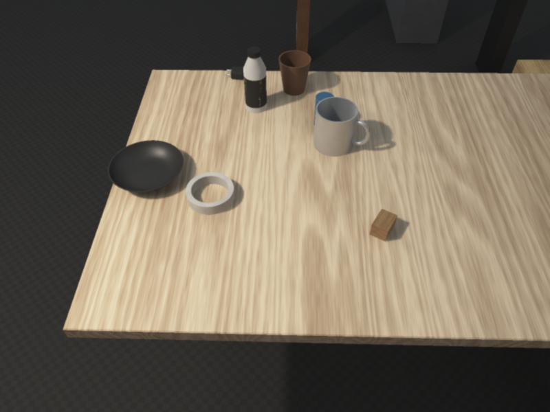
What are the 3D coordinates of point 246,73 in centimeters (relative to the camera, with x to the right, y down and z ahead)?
(-6.5, -30.4, 112.6)

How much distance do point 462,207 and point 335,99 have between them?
1.161 feet

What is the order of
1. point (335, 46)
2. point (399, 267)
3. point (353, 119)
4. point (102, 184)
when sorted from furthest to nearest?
point (335, 46) → point (102, 184) → point (353, 119) → point (399, 267)

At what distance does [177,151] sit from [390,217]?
1.557 feet

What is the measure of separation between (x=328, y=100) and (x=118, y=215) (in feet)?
1.675

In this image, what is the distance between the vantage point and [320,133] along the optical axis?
1.067 metres

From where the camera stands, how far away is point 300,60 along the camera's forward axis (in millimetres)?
1235

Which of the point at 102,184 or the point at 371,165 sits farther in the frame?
the point at 102,184

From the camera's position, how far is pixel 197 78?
4.267 feet

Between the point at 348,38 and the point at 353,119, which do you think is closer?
the point at 353,119

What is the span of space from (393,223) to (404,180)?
149mm

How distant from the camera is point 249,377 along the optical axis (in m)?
1.396

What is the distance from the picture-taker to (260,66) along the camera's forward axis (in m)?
1.116

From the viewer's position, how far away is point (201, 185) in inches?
40.63

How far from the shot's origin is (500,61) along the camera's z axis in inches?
89.45

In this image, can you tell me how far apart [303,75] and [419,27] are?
1590mm

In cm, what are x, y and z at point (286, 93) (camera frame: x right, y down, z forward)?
(2.9, -28.8, 125.1)

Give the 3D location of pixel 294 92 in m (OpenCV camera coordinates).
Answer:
(0.049, -0.287, 1.238)

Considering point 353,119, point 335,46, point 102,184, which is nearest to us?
point 353,119

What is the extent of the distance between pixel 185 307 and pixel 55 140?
1538 millimetres

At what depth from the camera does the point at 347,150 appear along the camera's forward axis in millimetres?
1095

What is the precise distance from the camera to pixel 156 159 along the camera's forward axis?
1.085 m
